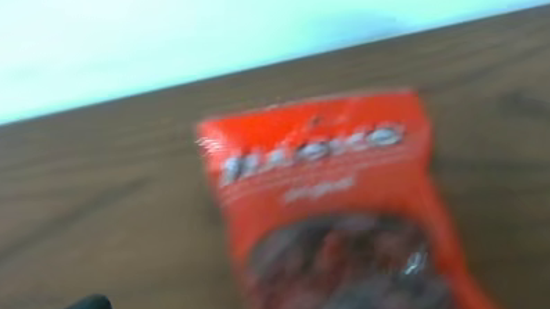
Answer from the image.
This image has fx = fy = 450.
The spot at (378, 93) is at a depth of 9.3 inches.
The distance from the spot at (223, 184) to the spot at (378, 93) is 3.7 inches.
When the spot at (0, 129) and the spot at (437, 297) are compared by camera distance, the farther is the spot at (0, 129).
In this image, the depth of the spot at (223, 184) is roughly 8.6 inches.
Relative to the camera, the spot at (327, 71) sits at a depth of 10.8 inches.
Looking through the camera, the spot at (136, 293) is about 8.4 inches away.
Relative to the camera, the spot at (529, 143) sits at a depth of 8.8 inches.
